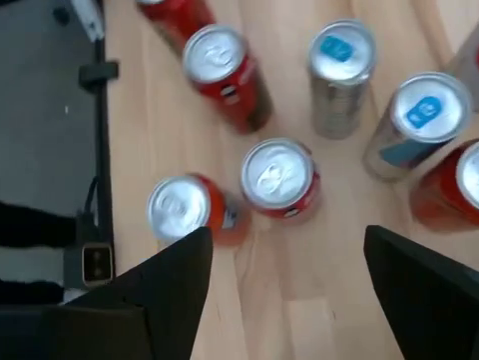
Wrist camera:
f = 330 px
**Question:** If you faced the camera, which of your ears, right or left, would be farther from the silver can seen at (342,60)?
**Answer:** right

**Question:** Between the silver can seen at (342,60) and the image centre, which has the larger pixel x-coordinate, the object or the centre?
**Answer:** the object

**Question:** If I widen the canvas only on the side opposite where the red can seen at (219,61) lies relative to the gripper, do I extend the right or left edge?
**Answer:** right

